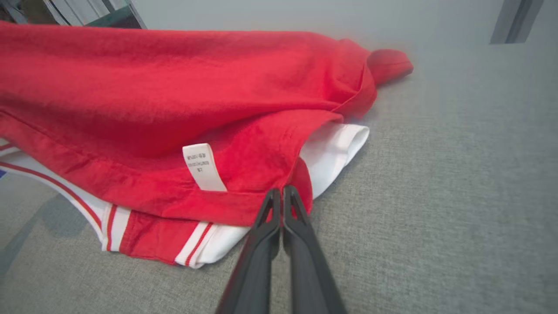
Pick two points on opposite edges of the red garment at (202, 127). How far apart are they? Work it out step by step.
Physical span ≈ 13.6 cm
Endpoints: (200, 220), (206, 31)
Span in the image = √((206 − 200)² + (220 − 31)²) = 189 px
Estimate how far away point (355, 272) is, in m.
0.111
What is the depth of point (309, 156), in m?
0.150
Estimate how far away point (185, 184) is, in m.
0.150
